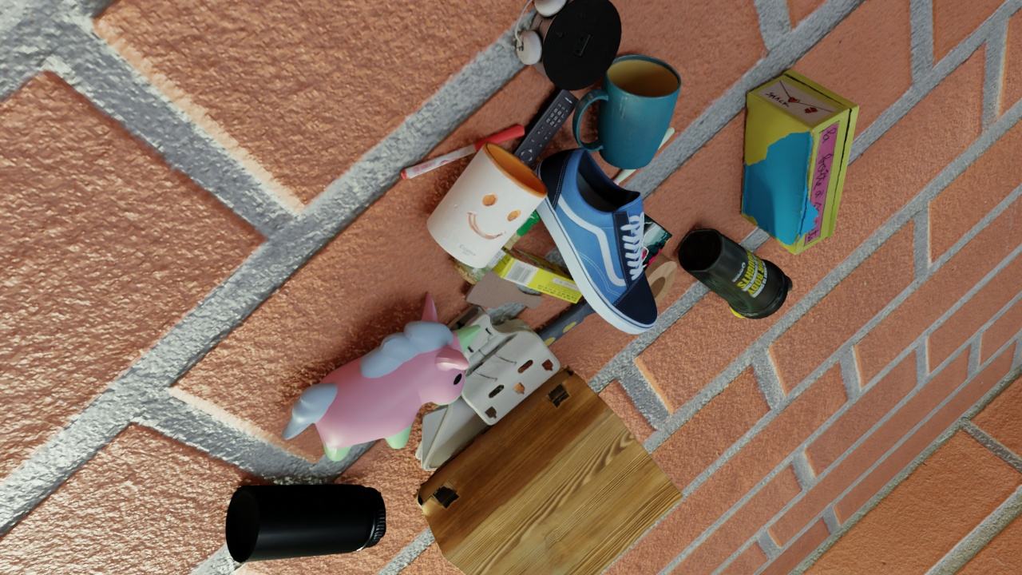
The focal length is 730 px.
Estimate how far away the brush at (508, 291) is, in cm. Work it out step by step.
Edges: (479, 280), (535, 308)
Real size parallel to the image plane ≈ 7.9 cm
Size in pixels = √((535 − 479)² + (308 − 280)²) = 63 px
Depth = focal length × real size ÷ size in pixels = 730 × 7.9 ÷ 63 = 91.5 cm
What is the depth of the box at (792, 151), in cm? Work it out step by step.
Edges: (815, 82), (783, 246)
Real size parallel to the image plane ≈ 22.6 cm
Size in pixels = √((815 − 783)² + (246 − 82)²) = 167 px
Depth = focal length × real size ÷ size in pixels = 730 × 22.6 ÷ 167 = 98.8 cm
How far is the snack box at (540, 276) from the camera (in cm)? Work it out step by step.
Edges: (491, 261), (581, 295)
Real size parallel to the image plane ≈ 12.0 cm
Size in pixels = √((581 − 491)² + (295 − 261)²) = 96 px
Depth = focal length × real size ÷ size in pixels = 730 × 12.0 ÷ 96 = 91.2 cm
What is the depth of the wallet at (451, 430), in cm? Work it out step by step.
Edges: (415, 456), (473, 410)
Real size parallel to the image plane ≈ 10.1 cm
Size in pixels = √((473 − 415)² + (456 − 410)²) = 74 px
Depth = focal length × real size ÷ size in pixels = 730 × 10.1 ÷ 74 = 99.6 cm
